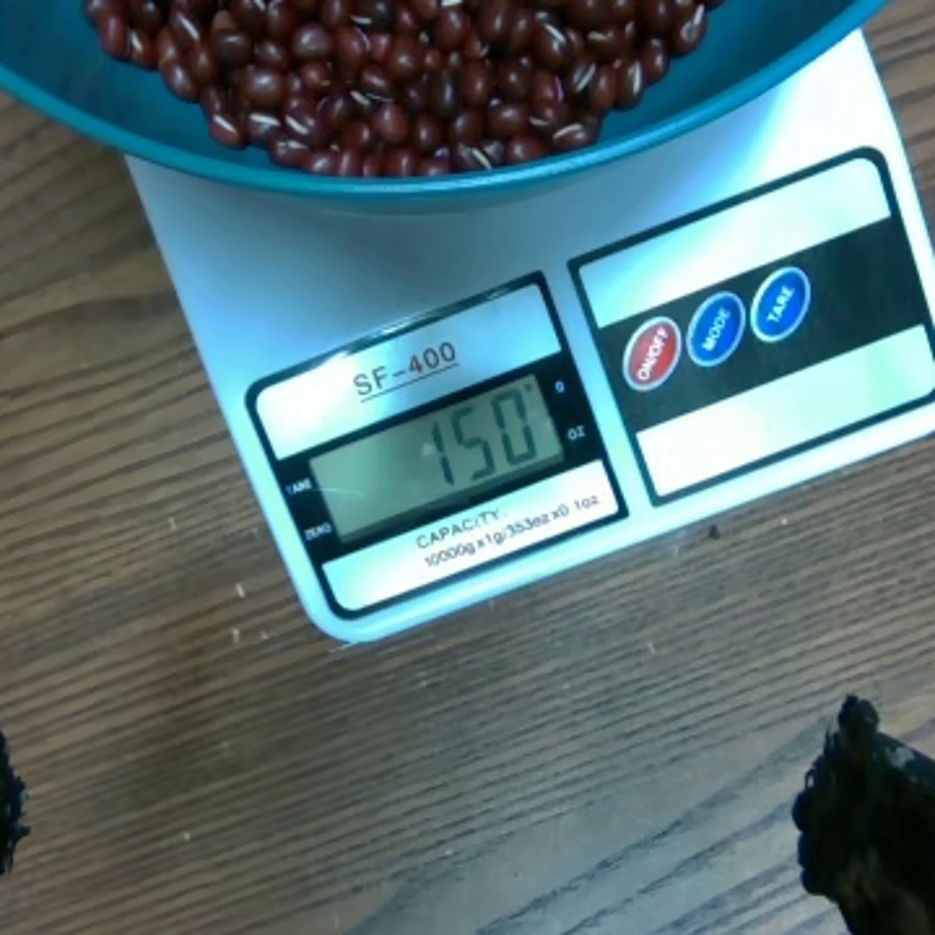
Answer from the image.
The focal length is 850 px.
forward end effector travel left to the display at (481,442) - 9.5 cm
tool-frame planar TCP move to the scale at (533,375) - 2.3 cm right, then 1.1 cm up
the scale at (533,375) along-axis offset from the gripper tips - 9.9 cm
